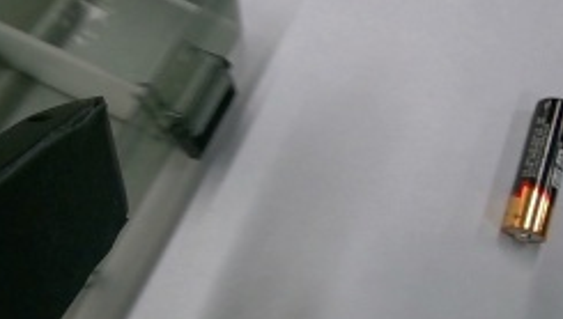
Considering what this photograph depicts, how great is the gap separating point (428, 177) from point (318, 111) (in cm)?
4.5

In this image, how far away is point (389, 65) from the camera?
0.587ft

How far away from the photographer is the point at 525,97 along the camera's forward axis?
17.5 centimetres

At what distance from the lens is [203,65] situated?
14.2cm

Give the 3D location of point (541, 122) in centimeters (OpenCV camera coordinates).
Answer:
(8.8, -1.3, 16.0)

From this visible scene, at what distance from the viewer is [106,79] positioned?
0.13m

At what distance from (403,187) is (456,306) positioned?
4.2 centimetres

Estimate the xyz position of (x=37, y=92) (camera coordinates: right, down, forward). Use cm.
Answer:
(-8.0, -2.2, 17.7)

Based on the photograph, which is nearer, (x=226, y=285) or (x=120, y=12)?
(x=226, y=285)

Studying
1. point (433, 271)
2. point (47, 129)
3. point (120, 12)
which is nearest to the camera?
point (47, 129)

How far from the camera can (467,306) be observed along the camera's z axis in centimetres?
15.4

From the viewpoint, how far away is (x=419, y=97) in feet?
0.57

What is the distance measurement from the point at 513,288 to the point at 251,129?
0.334 feet

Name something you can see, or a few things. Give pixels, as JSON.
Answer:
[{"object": "clear compartment box", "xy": [26, 24]}]

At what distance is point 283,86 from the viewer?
177mm

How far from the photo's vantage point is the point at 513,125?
0.17m

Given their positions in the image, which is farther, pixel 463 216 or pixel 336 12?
pixel 336 12

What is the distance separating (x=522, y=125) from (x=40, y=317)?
160 mm
